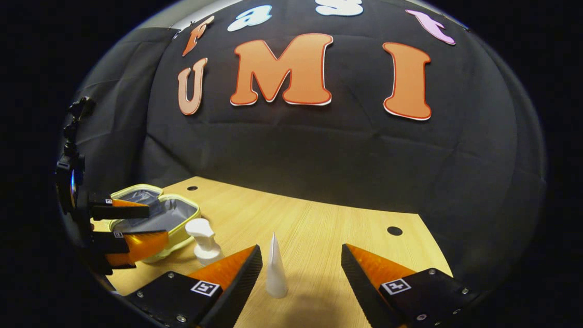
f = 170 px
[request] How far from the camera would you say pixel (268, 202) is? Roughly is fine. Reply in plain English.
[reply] 582 mm or so.
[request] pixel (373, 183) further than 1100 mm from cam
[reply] No.
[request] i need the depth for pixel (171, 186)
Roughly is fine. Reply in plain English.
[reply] 660 mm, roughly.
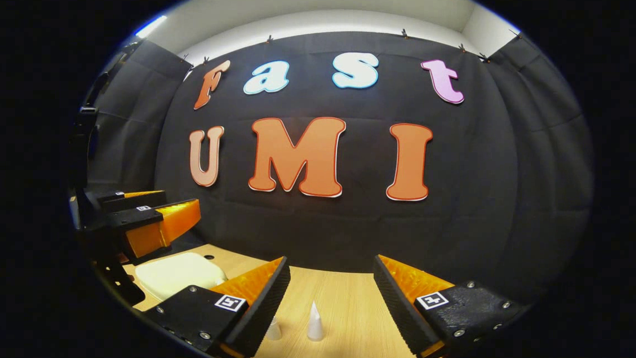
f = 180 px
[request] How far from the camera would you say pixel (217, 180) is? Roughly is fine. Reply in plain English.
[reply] 700 mm or so.
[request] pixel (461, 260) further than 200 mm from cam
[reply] Yes.
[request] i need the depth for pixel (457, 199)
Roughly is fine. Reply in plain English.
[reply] 521 mm, roughly.
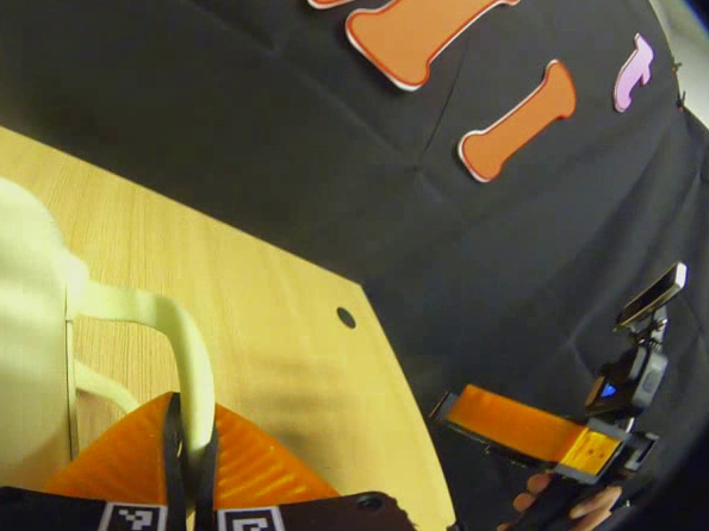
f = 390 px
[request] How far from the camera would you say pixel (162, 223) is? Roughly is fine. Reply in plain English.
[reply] 526 mm or so.
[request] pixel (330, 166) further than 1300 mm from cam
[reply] No.
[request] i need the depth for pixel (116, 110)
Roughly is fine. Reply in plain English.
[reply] 393 mm, roughly.
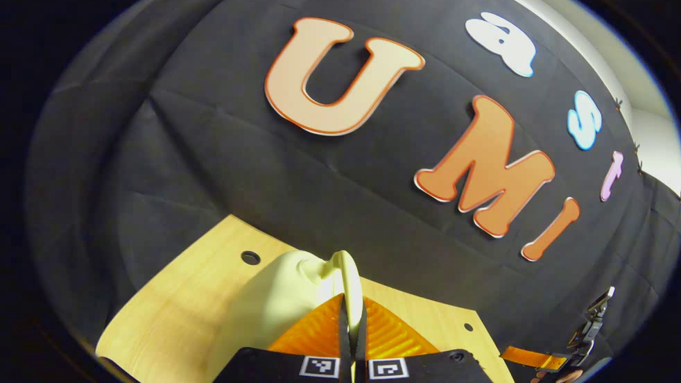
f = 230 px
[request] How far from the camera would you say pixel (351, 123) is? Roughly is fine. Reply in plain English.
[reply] 487 mm or so.
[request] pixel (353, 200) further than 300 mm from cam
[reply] Yes.
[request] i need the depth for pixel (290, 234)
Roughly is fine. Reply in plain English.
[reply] 678 mm, roughly.
